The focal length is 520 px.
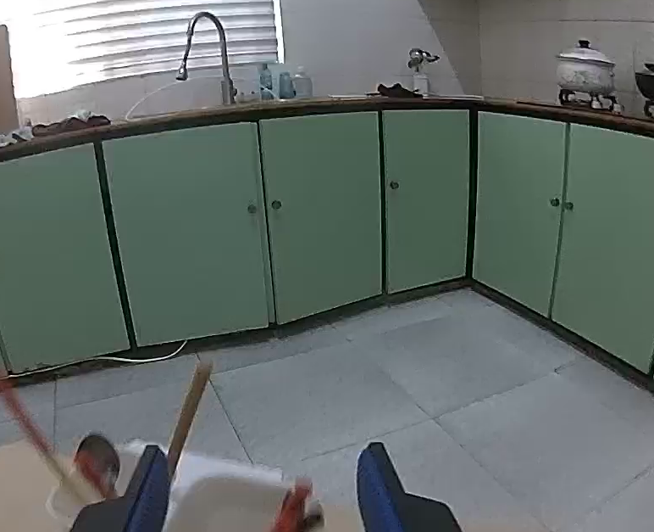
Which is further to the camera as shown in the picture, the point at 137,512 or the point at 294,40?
the point at 294,40

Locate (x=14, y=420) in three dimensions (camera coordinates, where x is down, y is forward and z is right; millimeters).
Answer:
(449, 1306, -930)

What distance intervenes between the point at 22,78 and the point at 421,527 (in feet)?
6.960

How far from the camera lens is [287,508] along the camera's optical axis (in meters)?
0.160

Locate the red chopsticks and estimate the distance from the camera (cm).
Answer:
[285, 530], 15.8 cm

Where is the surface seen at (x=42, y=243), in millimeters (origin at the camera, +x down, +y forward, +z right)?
(-86, 1398, -845)

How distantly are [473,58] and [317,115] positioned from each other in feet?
4.434

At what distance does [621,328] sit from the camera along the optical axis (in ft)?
4.826

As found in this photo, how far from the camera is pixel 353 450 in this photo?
1.229m

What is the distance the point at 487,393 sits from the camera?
56.94 inches

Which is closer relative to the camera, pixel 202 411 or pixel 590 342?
pixel 202 411

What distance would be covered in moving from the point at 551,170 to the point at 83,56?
176.5 cm

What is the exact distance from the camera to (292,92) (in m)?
2.122

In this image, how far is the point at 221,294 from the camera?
1684 mm

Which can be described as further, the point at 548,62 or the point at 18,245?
the point at 548,62

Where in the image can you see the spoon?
(98, 454)

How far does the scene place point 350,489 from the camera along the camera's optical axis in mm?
1099

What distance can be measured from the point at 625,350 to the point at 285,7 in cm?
186.3

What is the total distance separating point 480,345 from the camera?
1.717 m
